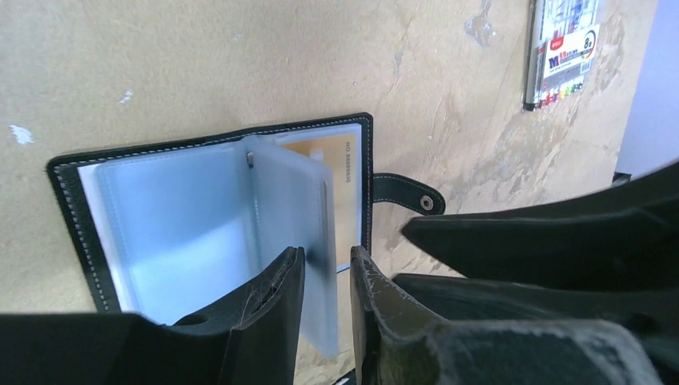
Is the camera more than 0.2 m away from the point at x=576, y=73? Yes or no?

Yes

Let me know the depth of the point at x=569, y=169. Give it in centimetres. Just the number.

41.7

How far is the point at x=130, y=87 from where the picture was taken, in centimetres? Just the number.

14.0

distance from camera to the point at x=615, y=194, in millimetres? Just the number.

143

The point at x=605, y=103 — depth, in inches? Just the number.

16.6

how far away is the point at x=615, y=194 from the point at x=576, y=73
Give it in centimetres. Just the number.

24.2

